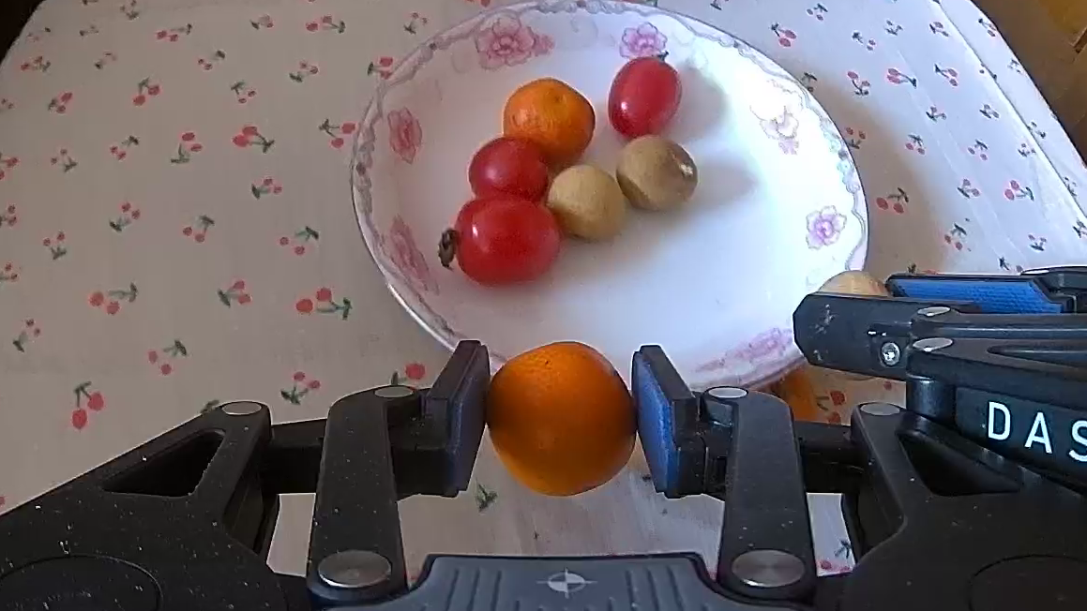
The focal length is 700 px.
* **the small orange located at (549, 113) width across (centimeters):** 3.3
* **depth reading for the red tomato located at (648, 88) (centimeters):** 27.2
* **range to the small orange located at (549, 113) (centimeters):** 25.4
